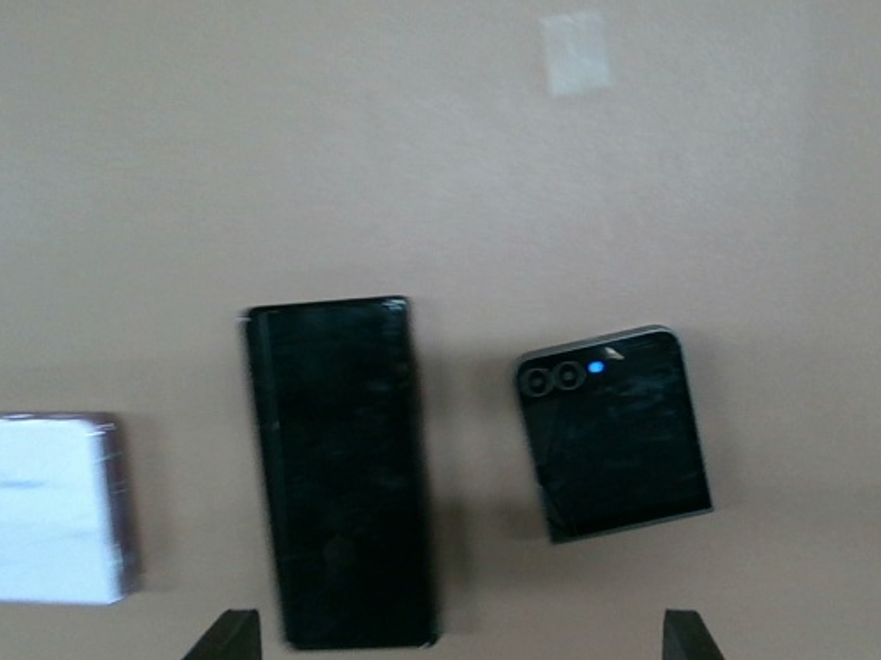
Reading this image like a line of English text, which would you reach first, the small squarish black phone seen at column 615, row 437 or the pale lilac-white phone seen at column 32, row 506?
the pale lilac-white phone
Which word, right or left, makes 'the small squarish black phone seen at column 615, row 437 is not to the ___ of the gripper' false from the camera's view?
right
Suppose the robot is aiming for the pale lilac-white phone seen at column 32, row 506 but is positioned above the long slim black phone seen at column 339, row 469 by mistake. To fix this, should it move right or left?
left
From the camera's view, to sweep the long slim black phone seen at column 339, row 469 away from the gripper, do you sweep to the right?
no
